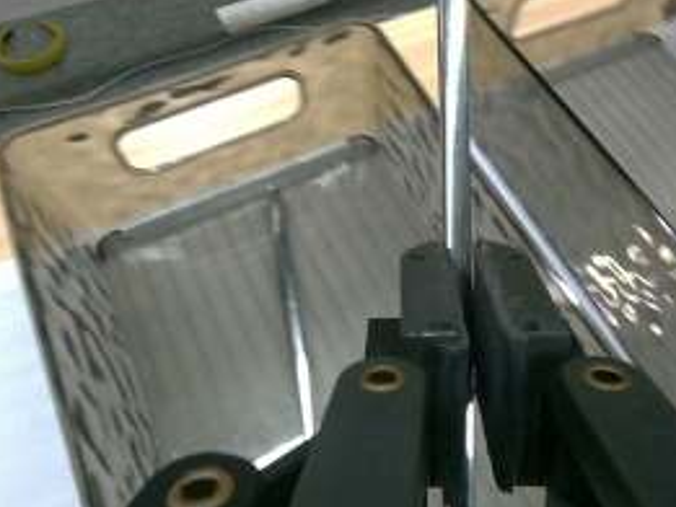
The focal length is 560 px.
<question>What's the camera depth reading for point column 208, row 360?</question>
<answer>That's 25.3 centimeters.</answer>
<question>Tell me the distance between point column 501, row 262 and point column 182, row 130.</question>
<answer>Somewhere around 19.3 centimeters.</answer>
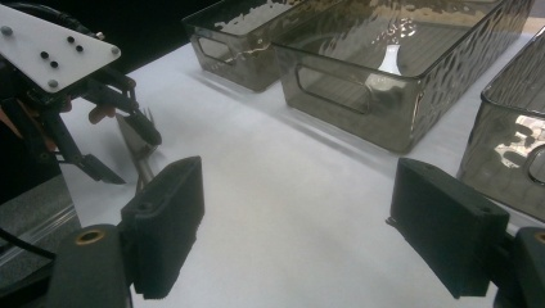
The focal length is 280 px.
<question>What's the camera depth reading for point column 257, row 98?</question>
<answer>That's 35.5 centimeters.</answer>
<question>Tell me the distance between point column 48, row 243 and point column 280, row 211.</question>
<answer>Somewhere around 135.3 centimeters.</answer>
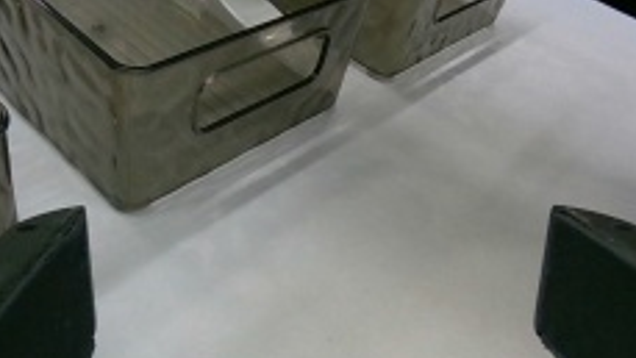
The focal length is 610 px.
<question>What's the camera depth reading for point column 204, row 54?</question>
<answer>That's 22.7 centimeters.</answer>
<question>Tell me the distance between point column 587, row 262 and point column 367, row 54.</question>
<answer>Somewhere around 30.5 centimeters.</answer>
